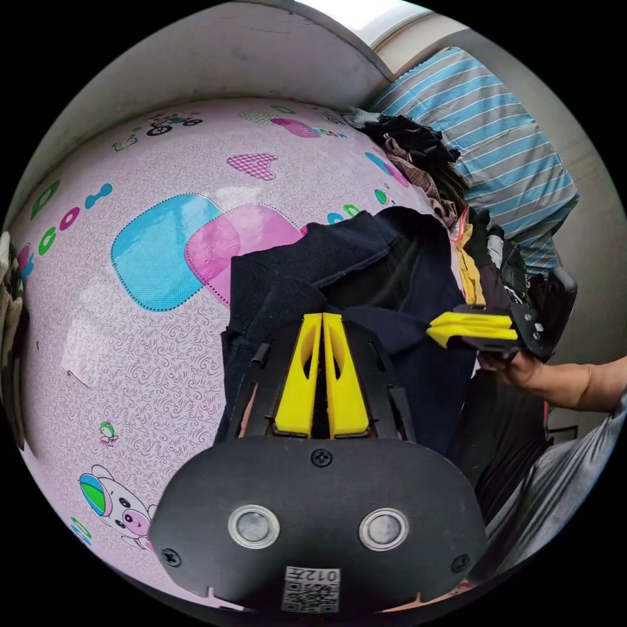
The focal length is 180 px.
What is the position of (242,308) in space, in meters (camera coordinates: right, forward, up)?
(-0.076, 0.178, 0.010)

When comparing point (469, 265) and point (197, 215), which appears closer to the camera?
point (197, 215)

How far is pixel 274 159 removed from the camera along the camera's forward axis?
303 mm

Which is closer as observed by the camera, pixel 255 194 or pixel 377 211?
pixel 255 194

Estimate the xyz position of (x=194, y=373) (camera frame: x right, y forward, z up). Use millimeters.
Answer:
(-124, 158, -56)

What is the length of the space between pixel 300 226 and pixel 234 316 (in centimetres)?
18.5

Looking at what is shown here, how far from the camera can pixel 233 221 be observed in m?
0.223

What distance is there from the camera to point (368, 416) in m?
0.065

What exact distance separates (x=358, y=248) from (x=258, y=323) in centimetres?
18.8

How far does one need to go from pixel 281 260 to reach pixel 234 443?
0.206 metres

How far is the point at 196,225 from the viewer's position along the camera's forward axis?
196 mm

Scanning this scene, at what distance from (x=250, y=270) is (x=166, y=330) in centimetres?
11.3

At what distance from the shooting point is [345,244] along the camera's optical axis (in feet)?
0.858

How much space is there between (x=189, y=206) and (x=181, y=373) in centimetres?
22.3

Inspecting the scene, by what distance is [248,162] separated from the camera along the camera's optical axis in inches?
10.54

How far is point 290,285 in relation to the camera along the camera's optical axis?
0.671 feet

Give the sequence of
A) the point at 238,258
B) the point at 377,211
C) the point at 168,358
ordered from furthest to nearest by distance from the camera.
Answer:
the point at 377,211 > the point at 238,258 > the point at 168,358

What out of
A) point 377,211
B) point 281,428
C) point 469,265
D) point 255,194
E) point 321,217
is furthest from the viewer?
point 469,265

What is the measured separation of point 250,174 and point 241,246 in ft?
0.574

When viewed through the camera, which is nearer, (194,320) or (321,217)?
(194,320)

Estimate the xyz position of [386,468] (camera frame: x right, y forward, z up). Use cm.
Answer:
(2.1, 4.3, -4.6)

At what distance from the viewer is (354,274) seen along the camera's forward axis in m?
0.263

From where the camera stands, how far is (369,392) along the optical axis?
0.073 m
